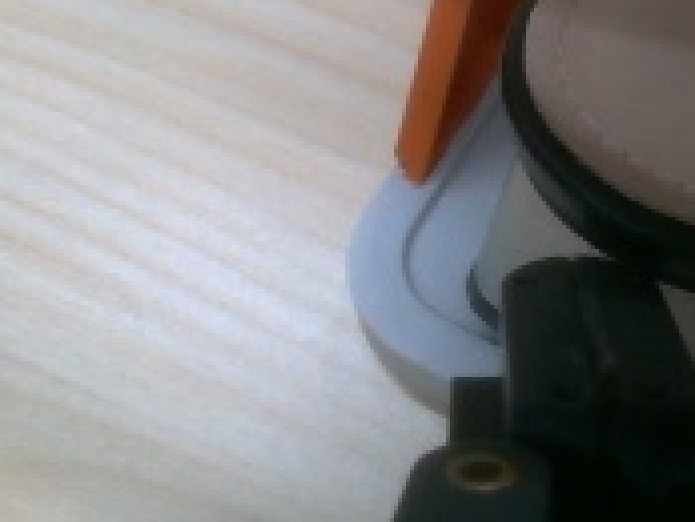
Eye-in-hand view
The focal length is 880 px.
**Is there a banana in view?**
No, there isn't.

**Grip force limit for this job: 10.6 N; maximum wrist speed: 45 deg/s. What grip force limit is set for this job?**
The grip force limit is 10.6 N.

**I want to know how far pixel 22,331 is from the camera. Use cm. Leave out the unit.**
16.8

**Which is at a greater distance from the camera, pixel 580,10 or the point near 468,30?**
point near 468,30

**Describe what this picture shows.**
A blurry close-up shows a pale wood-grain surface with a rounded grey base, an upright orange piece, a pale round object with a black rim, and black gripper parts at the lower right.

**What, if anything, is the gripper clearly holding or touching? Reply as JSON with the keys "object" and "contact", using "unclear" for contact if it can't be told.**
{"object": "pale round object with a black rim", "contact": "unclear"}

